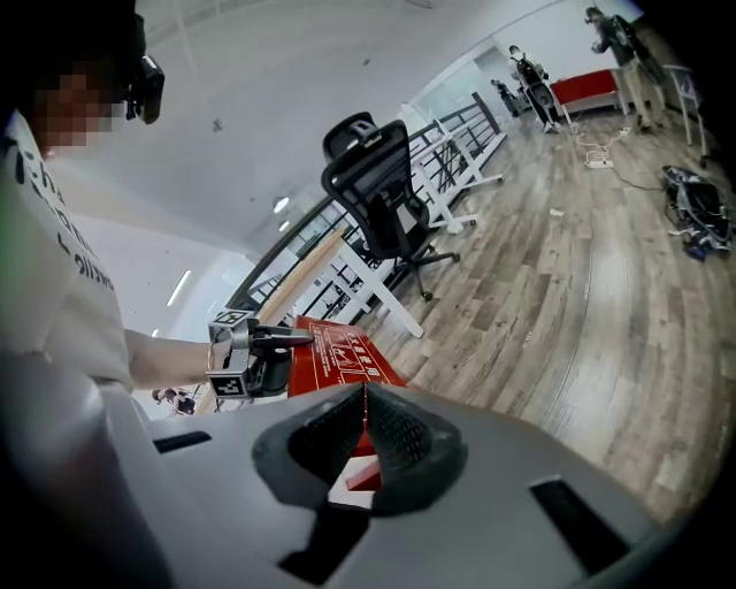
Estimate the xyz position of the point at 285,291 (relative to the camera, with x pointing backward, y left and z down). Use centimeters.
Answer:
(-64.5, 31.7, -3.3)

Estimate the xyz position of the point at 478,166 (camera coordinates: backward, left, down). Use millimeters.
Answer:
(-2106, -1798, -2149)

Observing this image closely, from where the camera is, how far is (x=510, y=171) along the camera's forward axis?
4.890ft

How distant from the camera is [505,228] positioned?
3.497ft

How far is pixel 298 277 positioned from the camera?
0.66 meters

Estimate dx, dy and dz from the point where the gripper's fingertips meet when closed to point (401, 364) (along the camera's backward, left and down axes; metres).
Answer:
(-0.883, -0.214, 0.328)

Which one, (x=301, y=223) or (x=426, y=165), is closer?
(x=301, y=223)

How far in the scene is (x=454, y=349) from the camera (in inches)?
32.21

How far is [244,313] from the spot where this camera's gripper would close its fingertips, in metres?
0.29

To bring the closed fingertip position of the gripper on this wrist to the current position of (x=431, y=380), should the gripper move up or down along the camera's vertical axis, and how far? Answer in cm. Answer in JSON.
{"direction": "down", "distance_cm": 34.6}

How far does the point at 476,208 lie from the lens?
59.70 inches

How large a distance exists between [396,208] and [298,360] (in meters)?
0.87

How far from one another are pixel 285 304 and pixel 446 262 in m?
1.22

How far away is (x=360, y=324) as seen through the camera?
5.273 feet

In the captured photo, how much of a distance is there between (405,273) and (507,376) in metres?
1.05

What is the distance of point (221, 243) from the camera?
277.7 centimetres

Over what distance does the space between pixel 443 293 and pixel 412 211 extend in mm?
575

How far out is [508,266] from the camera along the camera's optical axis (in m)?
0.87

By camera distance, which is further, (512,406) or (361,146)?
(361,146)

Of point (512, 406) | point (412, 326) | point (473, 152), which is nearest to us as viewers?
point (512, 406)

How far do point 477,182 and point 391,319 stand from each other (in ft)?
6.76

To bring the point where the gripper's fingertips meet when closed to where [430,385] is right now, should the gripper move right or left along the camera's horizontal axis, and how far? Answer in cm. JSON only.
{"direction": "right", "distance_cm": 31.9}

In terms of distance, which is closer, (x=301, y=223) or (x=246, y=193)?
(x=301, y=223)

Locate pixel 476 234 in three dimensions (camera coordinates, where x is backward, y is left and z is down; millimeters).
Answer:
(-1276, -923, -554)

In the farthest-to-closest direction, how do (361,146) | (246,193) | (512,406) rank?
(246,193)
(361,146)
(512,406)

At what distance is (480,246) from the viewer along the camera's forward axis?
1147 millimetres

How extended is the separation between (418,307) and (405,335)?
0.756 ft
